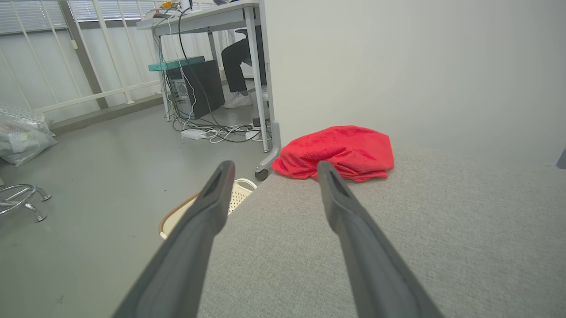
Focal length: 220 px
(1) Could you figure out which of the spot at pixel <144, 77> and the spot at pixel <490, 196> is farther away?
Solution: the spot at pixel <144, 77>
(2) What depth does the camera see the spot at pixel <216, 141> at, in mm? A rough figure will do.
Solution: 1579 millimetres
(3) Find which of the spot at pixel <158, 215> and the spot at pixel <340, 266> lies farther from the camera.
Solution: the spot at pixel <158, 215>
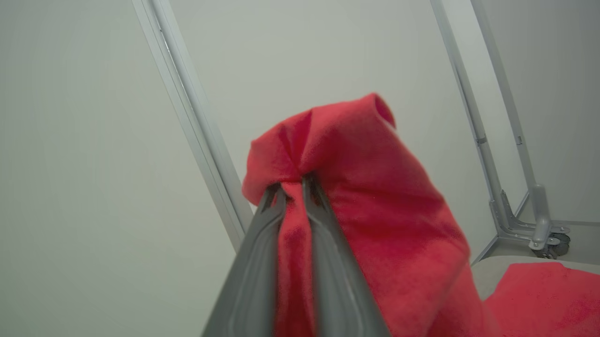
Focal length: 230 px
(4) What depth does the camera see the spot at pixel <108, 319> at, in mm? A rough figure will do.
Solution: 376 millimetres
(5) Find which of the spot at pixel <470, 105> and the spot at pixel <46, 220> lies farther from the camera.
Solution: the spot at pixel <470, 105>
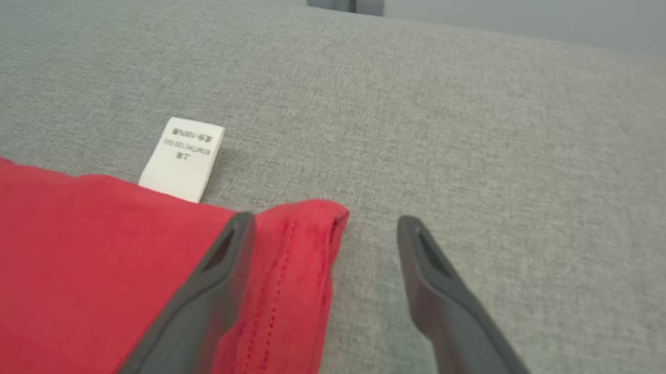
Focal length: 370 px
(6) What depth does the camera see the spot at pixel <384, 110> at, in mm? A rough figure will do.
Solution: 175 millimetres
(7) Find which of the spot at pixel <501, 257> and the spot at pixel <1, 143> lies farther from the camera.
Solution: the spot at pixel <1, 143>
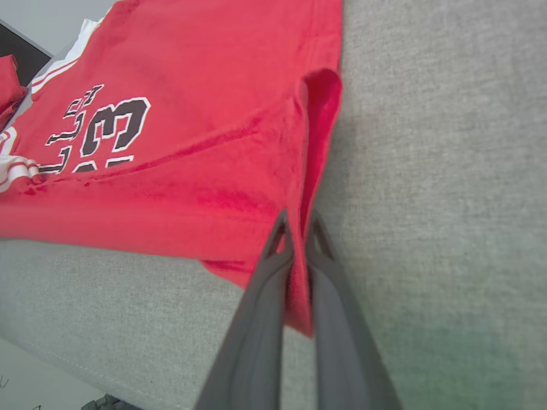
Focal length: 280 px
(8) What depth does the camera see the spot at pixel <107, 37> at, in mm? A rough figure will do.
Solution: 272 millimetres
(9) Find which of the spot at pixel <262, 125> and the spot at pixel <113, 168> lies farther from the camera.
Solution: the spot at pixel <113, 168>
